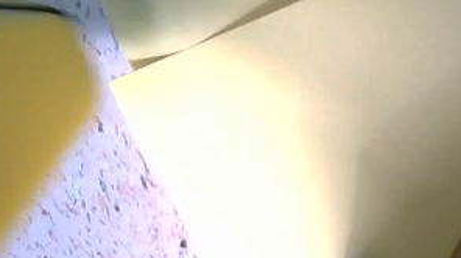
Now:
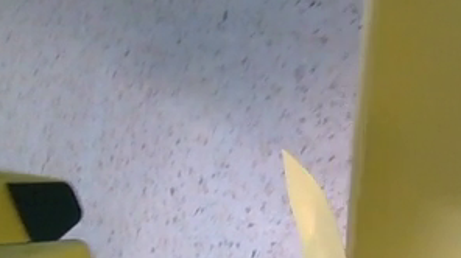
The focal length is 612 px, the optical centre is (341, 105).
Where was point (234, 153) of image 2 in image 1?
out of view
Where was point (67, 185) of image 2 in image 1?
moved
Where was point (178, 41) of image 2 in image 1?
out of view
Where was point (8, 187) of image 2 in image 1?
moved
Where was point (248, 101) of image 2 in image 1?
out of view
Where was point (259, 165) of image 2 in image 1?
out of view
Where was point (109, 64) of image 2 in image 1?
out of view
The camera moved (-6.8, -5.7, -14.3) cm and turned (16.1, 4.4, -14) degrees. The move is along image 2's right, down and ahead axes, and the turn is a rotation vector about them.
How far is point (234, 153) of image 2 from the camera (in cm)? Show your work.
Match in image 1: out of view, so can't triangulate
Depth by eye: about 31.6 cm
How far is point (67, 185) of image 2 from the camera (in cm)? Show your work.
Match in image 1: it moved, so can't triangulate
Depth by eye: about 21.7 cm
